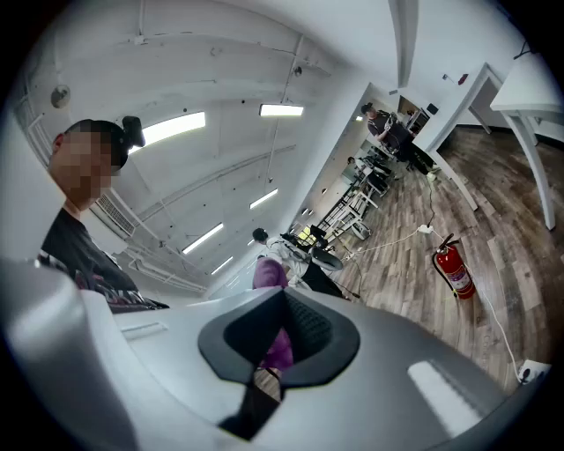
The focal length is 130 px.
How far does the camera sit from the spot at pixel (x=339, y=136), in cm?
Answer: 315.1 cm.
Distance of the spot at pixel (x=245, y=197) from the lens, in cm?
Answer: 458.7 cm.
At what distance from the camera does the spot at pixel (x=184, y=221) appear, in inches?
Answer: 119.4 in.
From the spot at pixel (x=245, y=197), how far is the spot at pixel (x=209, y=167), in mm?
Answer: 2163 mm.
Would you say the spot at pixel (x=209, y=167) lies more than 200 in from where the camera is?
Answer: No.
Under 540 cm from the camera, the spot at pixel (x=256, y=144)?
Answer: Yes.
